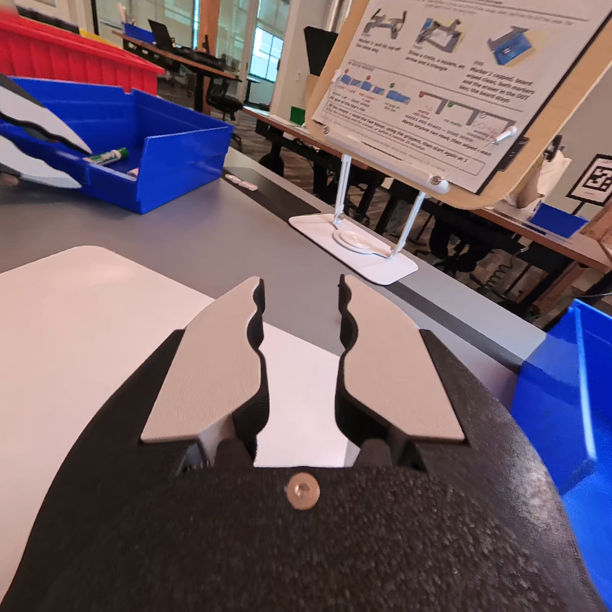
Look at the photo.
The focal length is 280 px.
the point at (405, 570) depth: 4.2 cm.
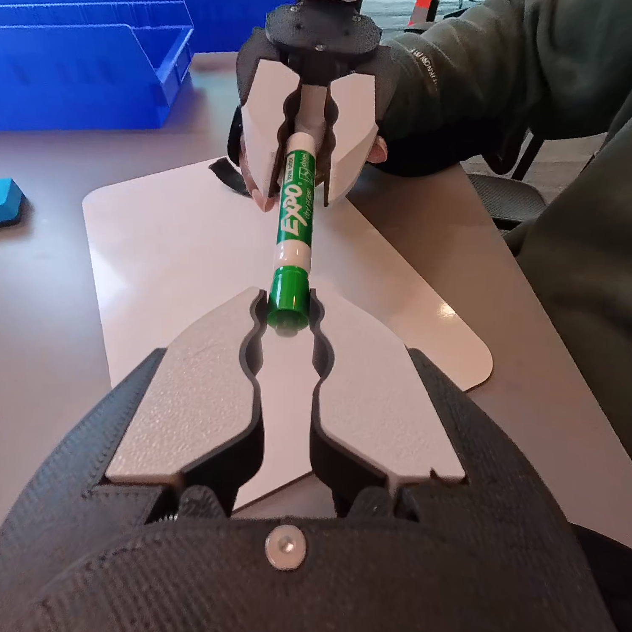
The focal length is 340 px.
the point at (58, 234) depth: 28.3 cm.
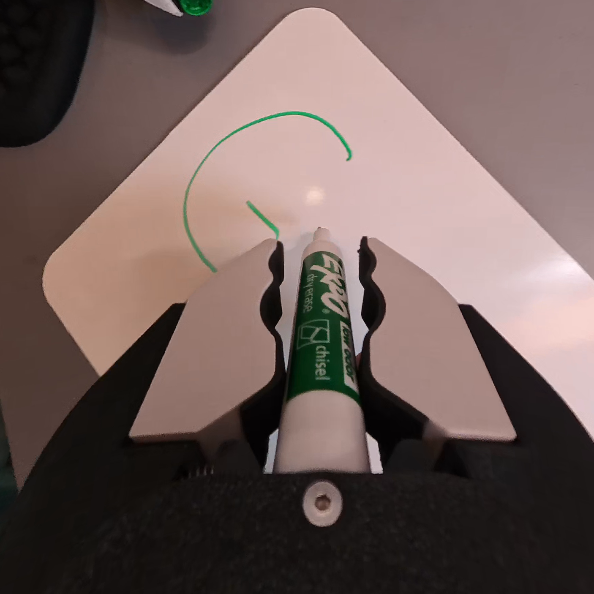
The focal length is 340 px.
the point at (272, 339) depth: 8.5 cm.
